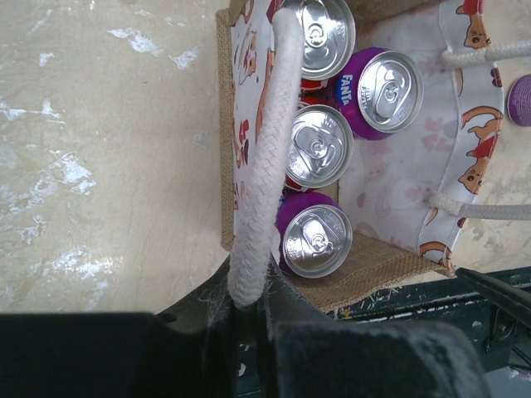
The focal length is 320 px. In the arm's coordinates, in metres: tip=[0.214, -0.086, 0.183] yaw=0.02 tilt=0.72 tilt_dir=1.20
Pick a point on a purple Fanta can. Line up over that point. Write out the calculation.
Purple Fanta can: pixel (314, 227)
Going straight down, the gripper lands at: (202, 198)
Gap right in the image ≈ 0.061 m
Gap up in the image ≈ -0.005 m
Image right, in the arm's axes = (cos(yaw), sin(yaw)) = (cos(0.02), sin(0.02)) = (1.000, 0.020)
Image up, in the arm's axes = (-sin(yaw), cos(yaw)) = (-0.020, 1.000)
Move = gap right * image right + gap up * image up = 0.061 * (1.000, 0.020) + (-0.005) * (-0.020, 1.000) = (0.061, -0.004) m
Target = tip + move = (0.214, -0.086) + (0.061, -0.004) = (0.275, -0.090) m
Length of the move = sqrt(0.061^2 + (-0.004)^2) = 0.061 m
Already lined up (within 0.02 m)? 0.061 >= 0.02, so no
